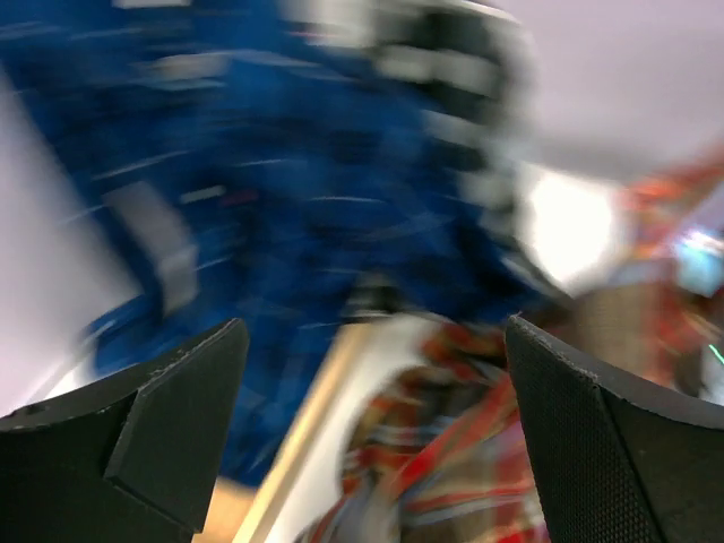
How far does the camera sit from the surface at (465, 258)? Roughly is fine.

Approx. 48 cm.

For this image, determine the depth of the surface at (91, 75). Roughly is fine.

Approx. 36 cm.

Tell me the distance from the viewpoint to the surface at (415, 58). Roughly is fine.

Approx. 40 cm.

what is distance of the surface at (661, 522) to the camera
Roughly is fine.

Approx. 7 cm.

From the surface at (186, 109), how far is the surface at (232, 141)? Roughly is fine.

Approx. 4 cm.

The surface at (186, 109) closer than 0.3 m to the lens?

No.

